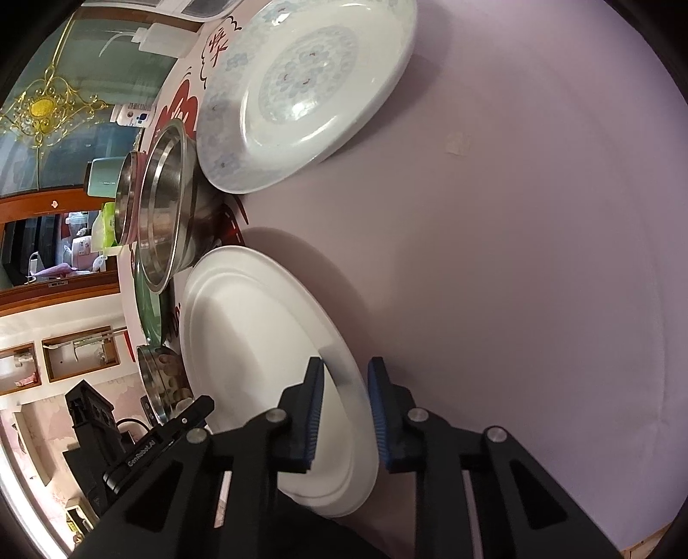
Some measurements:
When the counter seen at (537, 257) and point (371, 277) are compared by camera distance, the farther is point (371, 277).
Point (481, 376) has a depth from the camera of 10.1 centimetres.
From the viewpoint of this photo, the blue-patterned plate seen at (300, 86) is 12.6 centimetres away.
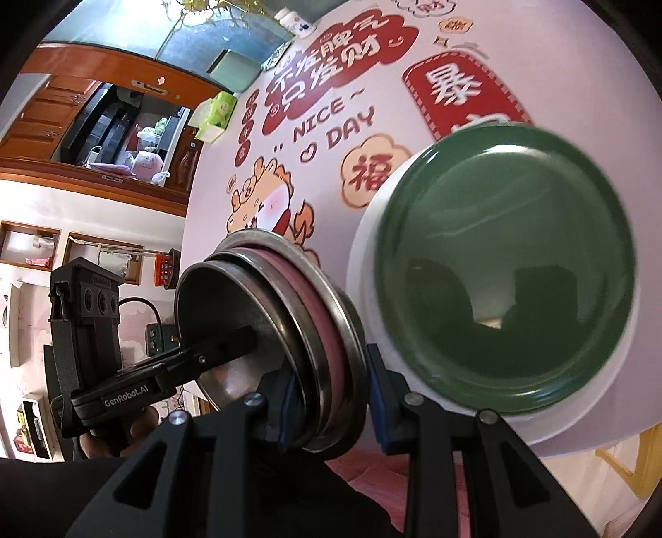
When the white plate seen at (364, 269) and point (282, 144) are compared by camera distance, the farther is point (282, 144).
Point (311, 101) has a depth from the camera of 31.2 centimetres.
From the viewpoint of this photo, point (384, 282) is 17.6 centimetres away.
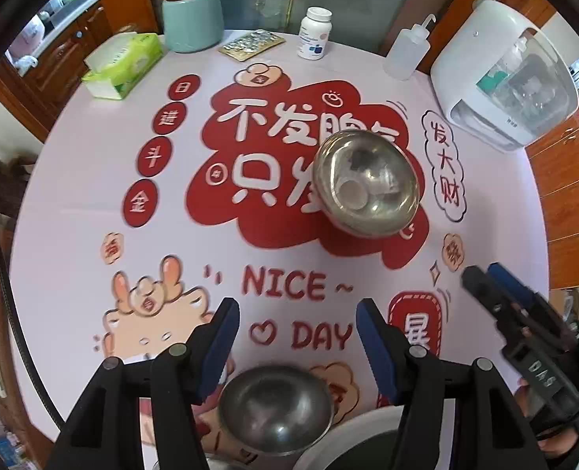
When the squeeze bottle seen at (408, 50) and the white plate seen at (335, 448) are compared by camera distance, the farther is the squeeze bottle.
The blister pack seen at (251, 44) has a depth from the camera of 34.1 centimetres.
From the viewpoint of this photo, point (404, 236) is 29.5 centimetres away.
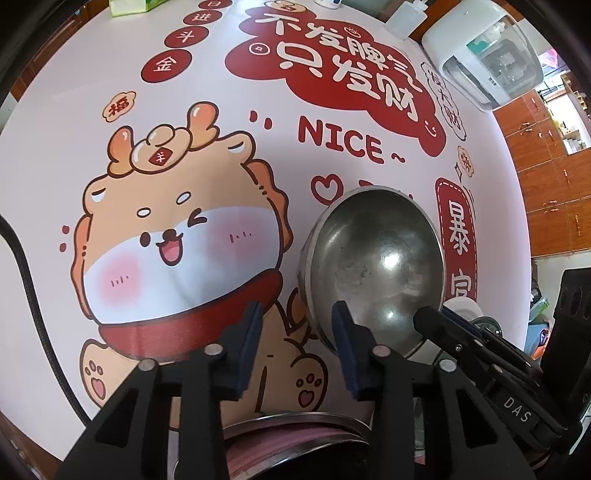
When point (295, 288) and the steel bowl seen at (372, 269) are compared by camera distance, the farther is point (295, 288).
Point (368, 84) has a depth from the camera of 22.3 centimetres.
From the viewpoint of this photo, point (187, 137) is 15.1 centimetres away.
